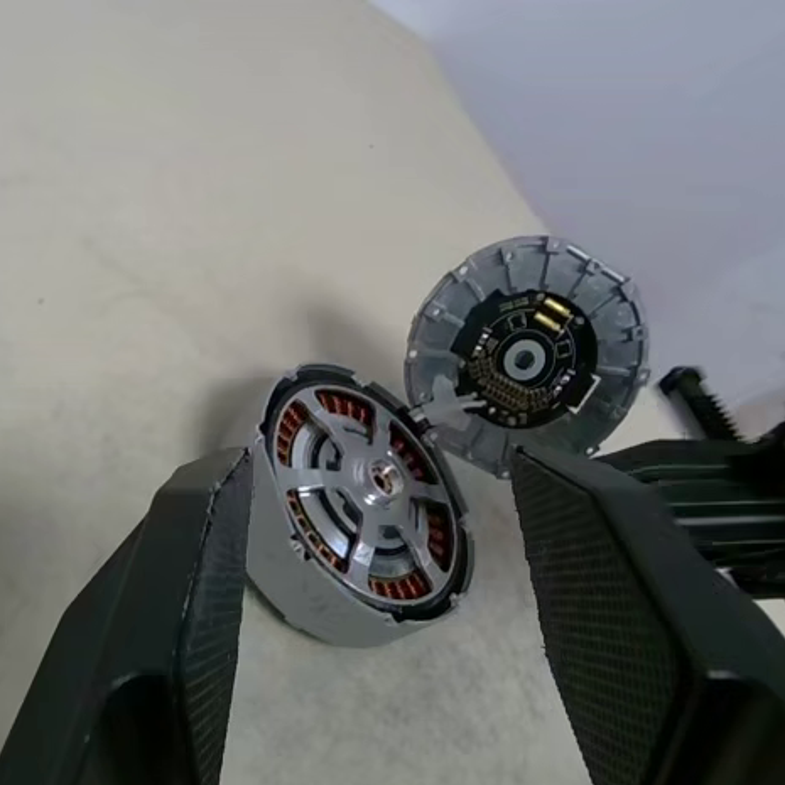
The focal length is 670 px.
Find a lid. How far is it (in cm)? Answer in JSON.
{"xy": [529, 345], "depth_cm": 23.1}
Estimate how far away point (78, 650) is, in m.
0.06
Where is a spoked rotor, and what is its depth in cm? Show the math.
Location: (370, 492)
Endpoints: (314, 383), (418, 606)
Size in pixels = sqrt((418 - 314)**2 + (606 - 383)**2) = 246 px
Physical size ~ 7.6 cm
Distance = focal length * physical size / size in pixels = 670 * 7.6 / 246 = 20.7 cm
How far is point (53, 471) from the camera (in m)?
0.17
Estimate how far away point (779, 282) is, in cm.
87.6
